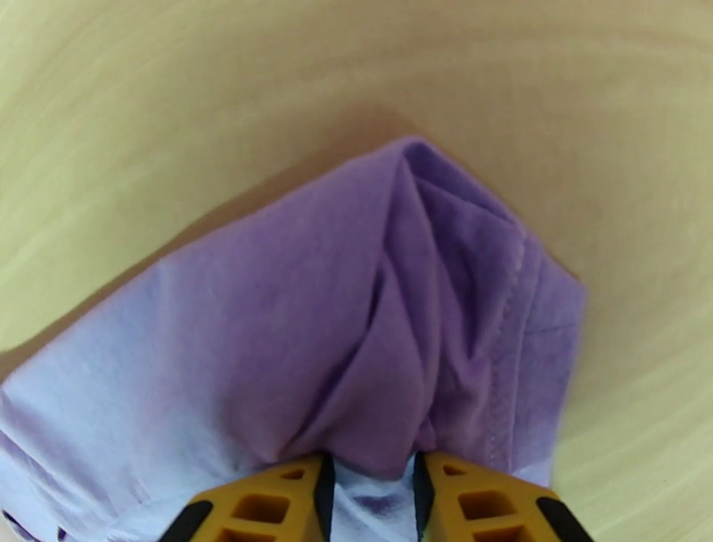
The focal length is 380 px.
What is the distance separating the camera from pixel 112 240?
0.077 meters

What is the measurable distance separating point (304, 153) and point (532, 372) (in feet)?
0.227

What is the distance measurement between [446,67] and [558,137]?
0.027m

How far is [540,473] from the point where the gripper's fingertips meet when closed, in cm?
4.9

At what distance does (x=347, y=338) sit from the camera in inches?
2.99

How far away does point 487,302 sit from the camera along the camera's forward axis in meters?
0.074

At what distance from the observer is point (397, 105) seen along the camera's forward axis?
0.217 ft

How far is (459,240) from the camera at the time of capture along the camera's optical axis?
0.072 meters

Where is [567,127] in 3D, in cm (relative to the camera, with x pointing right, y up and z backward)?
(4.1, 3.2, -6.5)

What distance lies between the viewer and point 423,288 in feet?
0.240

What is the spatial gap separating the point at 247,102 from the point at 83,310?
7.5 centimetres

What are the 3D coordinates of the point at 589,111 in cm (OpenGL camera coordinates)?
(4.7, 3.6, -6.3)

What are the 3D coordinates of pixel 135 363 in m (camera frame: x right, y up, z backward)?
(-0.062, -0.022, -0.084)

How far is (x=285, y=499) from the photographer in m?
0.066

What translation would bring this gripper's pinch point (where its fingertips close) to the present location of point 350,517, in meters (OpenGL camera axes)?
(-0.008, -0.019, -0.001)

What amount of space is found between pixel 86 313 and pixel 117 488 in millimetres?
78

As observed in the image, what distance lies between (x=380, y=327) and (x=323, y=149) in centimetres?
3.7

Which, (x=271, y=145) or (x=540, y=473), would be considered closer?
(x=271, y=145)

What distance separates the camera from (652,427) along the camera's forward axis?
3.43 inches

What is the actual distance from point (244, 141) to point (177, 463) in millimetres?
93

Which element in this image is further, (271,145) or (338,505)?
(338,505)

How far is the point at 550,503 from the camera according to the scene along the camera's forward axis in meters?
0.058

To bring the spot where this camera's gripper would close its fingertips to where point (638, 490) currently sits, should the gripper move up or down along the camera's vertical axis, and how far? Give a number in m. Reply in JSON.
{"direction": "down", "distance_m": 0.034}

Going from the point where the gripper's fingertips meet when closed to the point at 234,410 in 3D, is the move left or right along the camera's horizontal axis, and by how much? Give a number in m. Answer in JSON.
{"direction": "left", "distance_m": 0.035}
